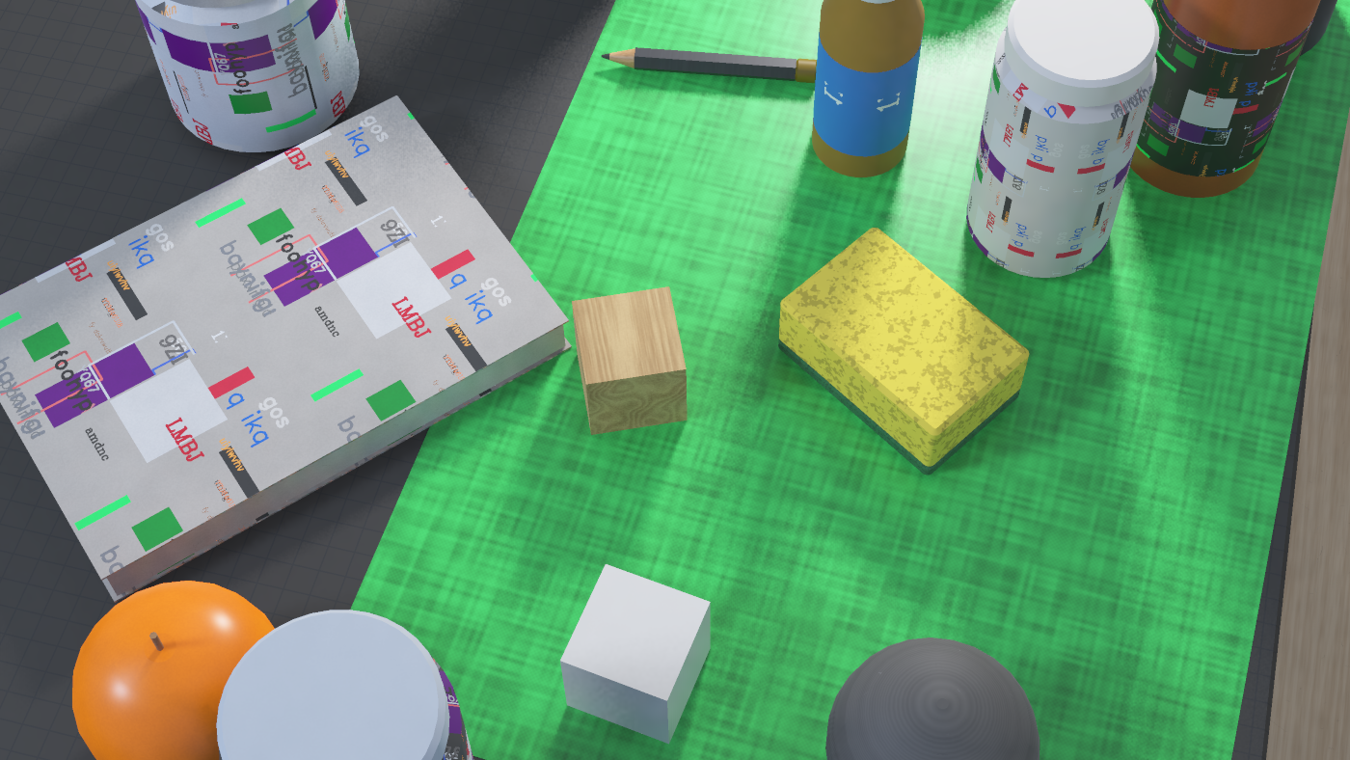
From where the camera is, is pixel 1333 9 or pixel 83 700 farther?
pixel 1333 9

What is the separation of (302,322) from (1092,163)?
0.320m

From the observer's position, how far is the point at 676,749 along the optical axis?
2.446ft

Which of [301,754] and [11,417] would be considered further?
[11,417]

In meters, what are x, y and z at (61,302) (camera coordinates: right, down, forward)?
(-0.251, -0.032, 0.828)

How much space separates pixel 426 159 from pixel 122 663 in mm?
270

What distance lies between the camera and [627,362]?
0.787m

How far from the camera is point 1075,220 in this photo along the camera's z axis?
81.2cm

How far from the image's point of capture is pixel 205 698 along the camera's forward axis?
2.264 feet

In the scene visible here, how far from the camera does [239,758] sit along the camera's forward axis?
1.993 feet

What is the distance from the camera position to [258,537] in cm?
79.4

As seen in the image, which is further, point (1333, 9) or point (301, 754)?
point (1333, 9)

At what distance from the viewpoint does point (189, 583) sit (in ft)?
2.365

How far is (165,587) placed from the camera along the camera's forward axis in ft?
2.350

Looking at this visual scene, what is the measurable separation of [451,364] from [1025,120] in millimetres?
244

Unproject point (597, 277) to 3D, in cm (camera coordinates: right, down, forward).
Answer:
(-3.3, -4.3, 85.6)

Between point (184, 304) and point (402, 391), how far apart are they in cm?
10.1
